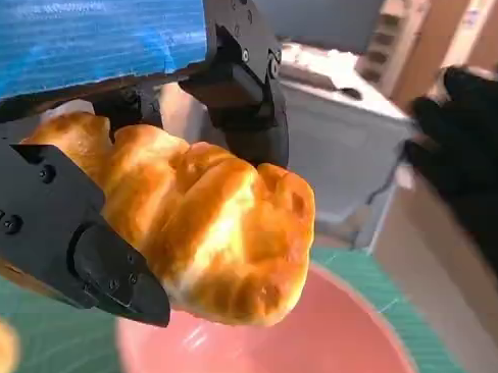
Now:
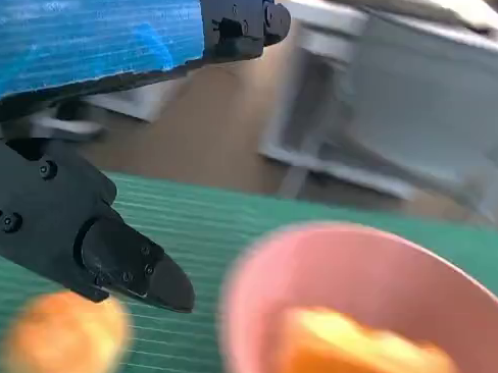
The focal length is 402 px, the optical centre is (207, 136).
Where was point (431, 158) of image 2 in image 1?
[319, 204]
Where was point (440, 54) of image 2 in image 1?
[318, 111]
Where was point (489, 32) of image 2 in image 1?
[357, 95]
